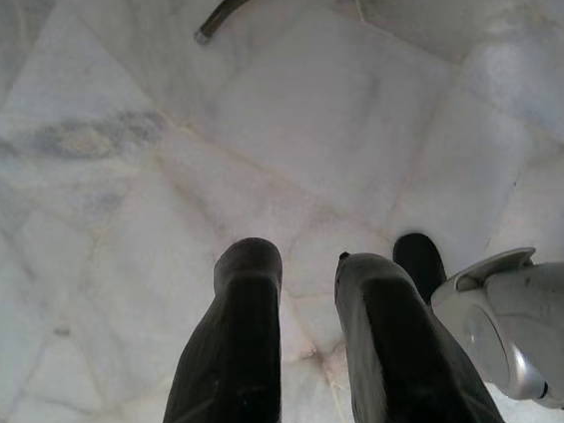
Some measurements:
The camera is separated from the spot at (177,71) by 690mm.
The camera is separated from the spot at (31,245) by 714mm.
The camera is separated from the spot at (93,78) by 716mm.
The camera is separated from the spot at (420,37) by 633mm.
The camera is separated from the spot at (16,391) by 702mm.
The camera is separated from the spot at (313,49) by 657mm.
